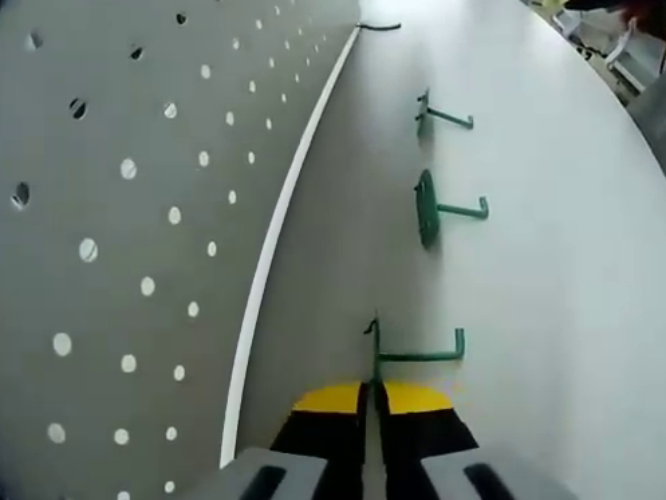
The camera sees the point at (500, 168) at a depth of 6 in.
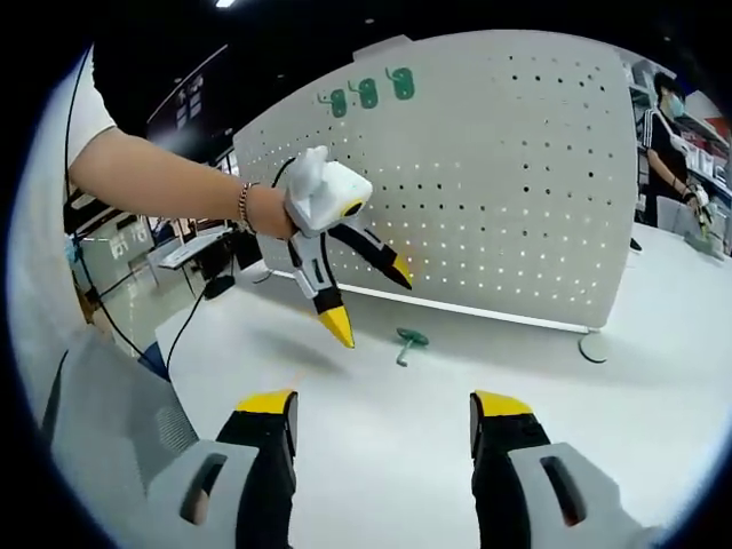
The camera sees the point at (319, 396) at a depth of 10 in.
